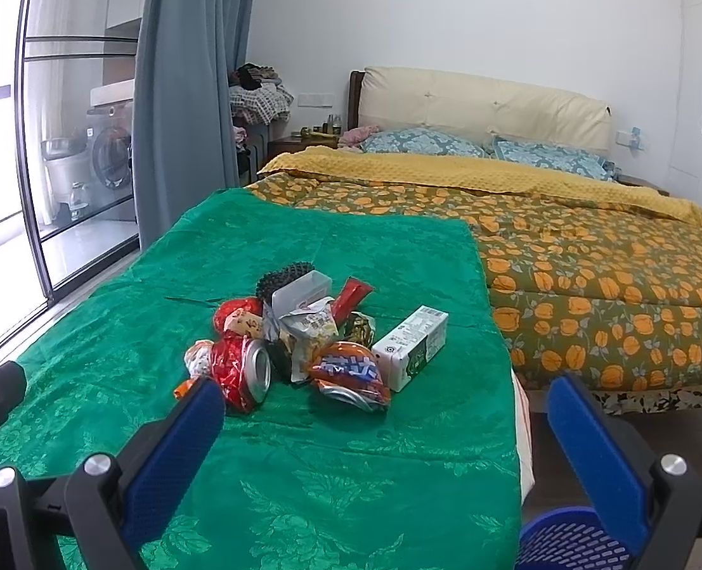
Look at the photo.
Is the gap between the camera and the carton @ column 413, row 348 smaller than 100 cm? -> yes
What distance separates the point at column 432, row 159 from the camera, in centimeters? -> 157.4
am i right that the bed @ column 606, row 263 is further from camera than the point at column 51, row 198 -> no
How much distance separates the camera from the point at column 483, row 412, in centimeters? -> 37.7
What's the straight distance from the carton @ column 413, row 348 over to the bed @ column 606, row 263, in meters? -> 0.606
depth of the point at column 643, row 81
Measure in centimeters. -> 184.0
